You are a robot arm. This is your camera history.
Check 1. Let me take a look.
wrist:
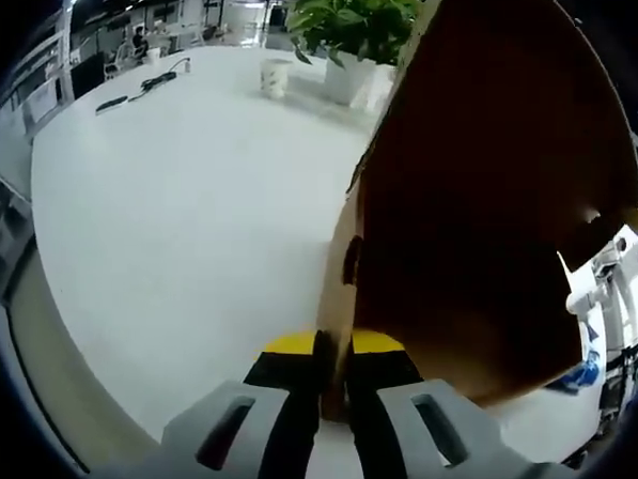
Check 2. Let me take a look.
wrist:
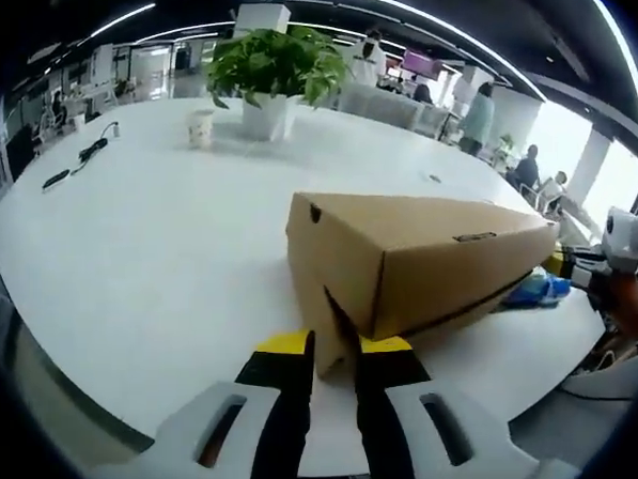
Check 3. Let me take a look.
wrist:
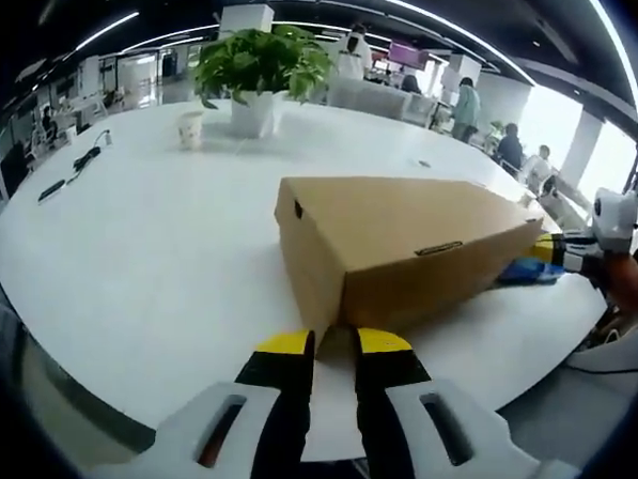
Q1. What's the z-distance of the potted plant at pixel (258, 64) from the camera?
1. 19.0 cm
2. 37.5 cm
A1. 2. 37.5 cm

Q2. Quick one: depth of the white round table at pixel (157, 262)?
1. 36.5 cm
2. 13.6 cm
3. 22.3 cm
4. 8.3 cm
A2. 3. 22.3 cm

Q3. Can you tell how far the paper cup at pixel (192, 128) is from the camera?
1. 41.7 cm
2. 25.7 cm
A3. 1. 41.7 cm

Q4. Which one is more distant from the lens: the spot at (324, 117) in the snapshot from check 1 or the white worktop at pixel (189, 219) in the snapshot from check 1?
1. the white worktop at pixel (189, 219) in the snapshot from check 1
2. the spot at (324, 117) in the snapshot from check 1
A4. 2. the spot at (324, 117) in the snapshot from check 1

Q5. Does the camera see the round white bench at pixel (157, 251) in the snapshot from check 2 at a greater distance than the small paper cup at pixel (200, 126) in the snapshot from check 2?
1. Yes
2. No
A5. 2. No

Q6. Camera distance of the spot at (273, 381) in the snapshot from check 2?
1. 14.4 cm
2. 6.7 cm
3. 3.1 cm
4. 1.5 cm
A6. 2. 6.7 cm

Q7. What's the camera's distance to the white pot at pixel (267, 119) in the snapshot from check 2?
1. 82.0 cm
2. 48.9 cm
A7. 2. 48.9 cm

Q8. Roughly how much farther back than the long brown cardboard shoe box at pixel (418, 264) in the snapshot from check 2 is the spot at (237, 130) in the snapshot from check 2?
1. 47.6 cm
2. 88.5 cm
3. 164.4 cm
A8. 1. 47.6 cm

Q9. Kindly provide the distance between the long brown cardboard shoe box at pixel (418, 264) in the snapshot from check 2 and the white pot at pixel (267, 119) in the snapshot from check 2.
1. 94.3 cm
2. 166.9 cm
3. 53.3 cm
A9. 3. 53.3 cm

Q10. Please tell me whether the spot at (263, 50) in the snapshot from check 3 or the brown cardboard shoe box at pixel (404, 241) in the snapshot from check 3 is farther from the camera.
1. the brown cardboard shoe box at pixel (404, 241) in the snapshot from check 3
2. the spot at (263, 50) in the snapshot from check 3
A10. 2. the spot at (263, 50) in the snapshot from check 3

